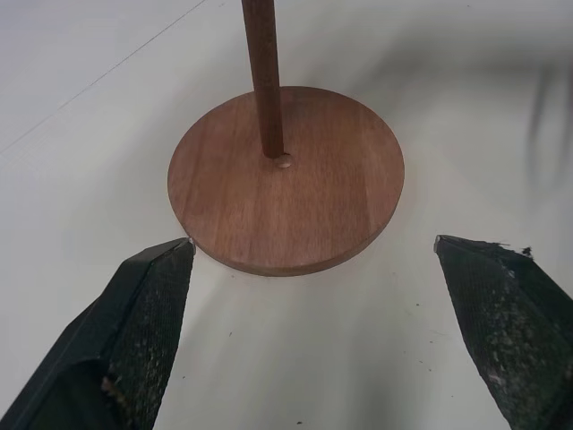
The photo places the surface at <332, 59> at a depth of 29.2 cm.
In camera coordinates, the surface at <223, 170> has a depth of 20.5 cm.
Straight-line distance, the surface at <223, 170> to the surface at <348, 237>: 8.2 cm.
The distance between the lens and the surface at <498, 395> is 7.6 cm.
Looking through the camera, the surface at <370, 73> is about 27.8 cm away.
The photo places the surface at <348, 237> at a depth of 17.9 cm.
In the comparison between the surface at <299, 407> and the surface at <80, 79>, the closer to the camera is the surface at <299, 407>.
